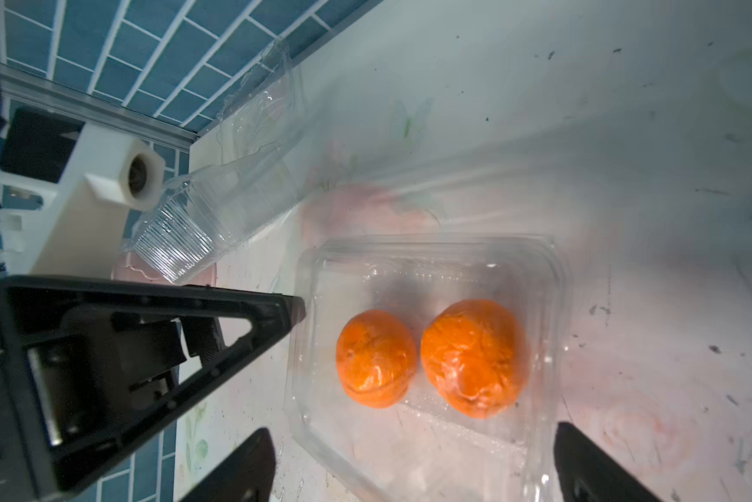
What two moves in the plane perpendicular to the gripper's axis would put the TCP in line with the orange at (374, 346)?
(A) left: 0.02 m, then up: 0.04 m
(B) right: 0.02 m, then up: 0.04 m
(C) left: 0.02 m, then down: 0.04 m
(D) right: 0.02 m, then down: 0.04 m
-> C
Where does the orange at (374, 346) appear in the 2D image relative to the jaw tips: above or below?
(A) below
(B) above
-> B
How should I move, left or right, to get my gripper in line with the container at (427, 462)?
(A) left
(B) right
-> B
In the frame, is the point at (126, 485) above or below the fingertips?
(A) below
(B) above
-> A
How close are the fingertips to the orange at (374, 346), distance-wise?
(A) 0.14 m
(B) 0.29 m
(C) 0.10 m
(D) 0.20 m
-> C
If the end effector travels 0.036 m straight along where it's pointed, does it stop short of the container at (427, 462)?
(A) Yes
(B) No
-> A
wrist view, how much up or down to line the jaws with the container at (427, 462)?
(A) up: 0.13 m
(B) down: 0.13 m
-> B
